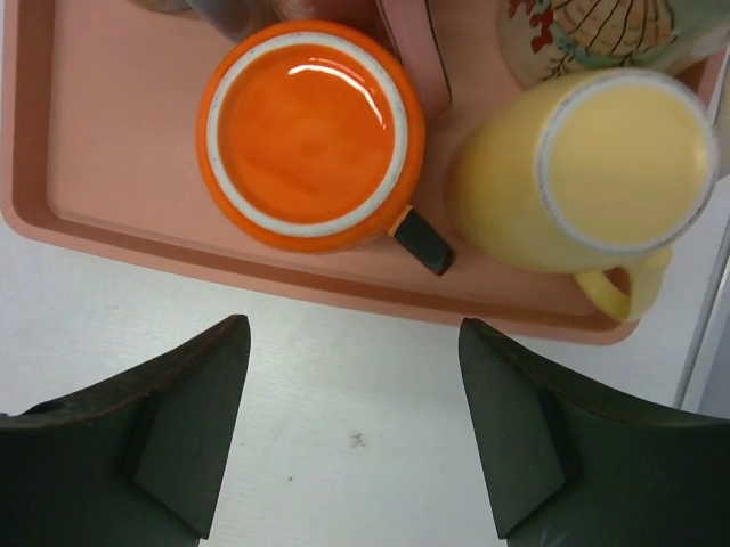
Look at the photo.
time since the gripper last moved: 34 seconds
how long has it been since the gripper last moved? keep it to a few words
34 seconds
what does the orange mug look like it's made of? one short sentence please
it looks like it's made of glazed ceramic.
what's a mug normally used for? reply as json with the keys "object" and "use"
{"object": "mug", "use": "holding drinks such as coffee or tea"}
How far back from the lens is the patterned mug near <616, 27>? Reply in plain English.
The estimated depth of the patterned mug near <616, 27> from the camera is 149 millimeters.
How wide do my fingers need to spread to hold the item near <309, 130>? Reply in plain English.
In reality, the item near <309, 130> is 79 millimeters wide.
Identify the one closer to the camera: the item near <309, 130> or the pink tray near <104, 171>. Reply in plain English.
Comparing how far the item near <309, 130> and the pink tray near <104, 171> are from the camera, the nearer is the item near <309, 130>.
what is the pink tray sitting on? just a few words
a white surface
